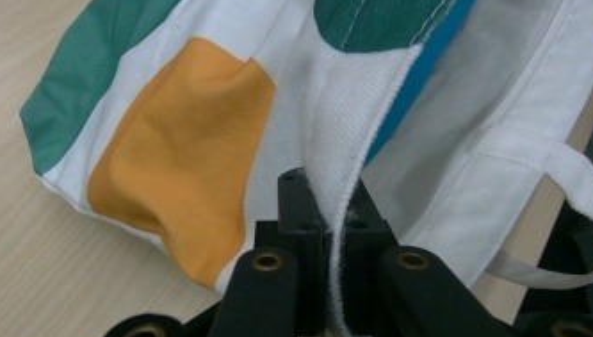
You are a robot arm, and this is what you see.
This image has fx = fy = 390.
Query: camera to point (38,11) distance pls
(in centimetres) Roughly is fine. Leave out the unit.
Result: 39
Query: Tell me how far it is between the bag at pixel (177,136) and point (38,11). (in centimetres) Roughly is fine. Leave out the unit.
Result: 27
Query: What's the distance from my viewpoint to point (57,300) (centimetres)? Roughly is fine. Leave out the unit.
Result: 28
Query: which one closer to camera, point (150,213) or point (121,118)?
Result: point (150,213)
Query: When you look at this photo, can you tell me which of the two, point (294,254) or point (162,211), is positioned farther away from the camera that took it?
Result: point (162,211)
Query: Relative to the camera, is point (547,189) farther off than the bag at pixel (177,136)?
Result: Yes
